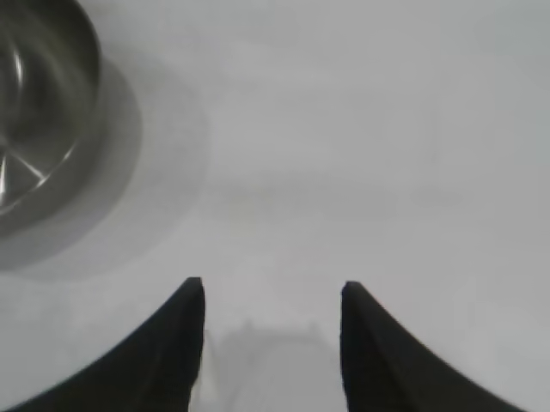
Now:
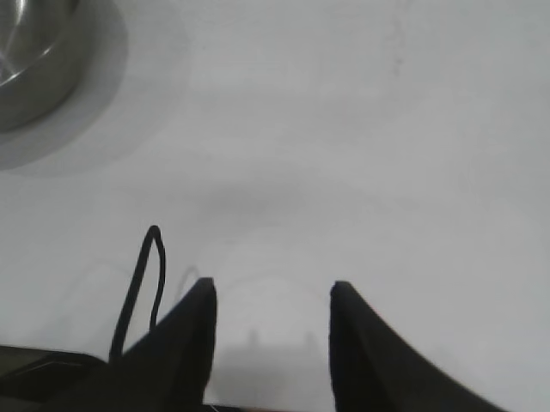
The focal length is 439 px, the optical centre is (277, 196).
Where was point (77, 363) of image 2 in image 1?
out of view
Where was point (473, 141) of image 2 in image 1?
[513, 261]
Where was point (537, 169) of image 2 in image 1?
out of view
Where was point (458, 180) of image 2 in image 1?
[497, 310]
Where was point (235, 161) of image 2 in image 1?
[250, 285]
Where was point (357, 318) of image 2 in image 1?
on the gripper
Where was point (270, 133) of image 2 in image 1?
[288, 250]
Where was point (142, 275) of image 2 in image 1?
out of view
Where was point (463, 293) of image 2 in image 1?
out of view
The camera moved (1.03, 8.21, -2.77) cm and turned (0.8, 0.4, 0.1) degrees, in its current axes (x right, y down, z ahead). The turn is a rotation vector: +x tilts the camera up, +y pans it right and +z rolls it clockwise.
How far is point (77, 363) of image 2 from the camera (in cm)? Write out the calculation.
In image 1: out of view, so can't triangulate
Depth ≈ 24.3 cm
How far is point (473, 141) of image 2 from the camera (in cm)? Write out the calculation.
In image 1: (513, 261)
Lens distortion: small
Without the rotation = (513, 261) rotated by (-0.8, -0.4, -0.1) degrees = (510, 267)
Disparity in y = 267 - 141 = 126 px
Pixels from centre = 267 - 196 = 71 px
Depth = (focal length * move down - pixels from centre * move ahead) / disparity = (439 * 8.21 - 71 * (-2.77)) / 126 = (3604.19 - (-196.67)) / 126 = 3800.86 / 126 = 30.2 cm
